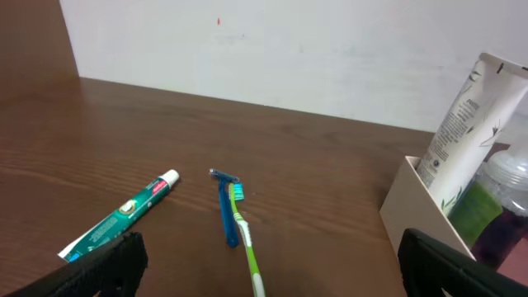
**Which direction, left or right, do you sweep the teal toothpaste tube to get it farther from the gripper, as the camera sees it?**
Left

**Suppose a sheet of paper hides the photo's left half. Would most of the teal toothpaste tube be hidden?**
Yes

**Sorting by position in the frame with the highest in the image listed first, which of the teal toothpaste tube or the white cap located at (171, 176) comes first?**
The white cap

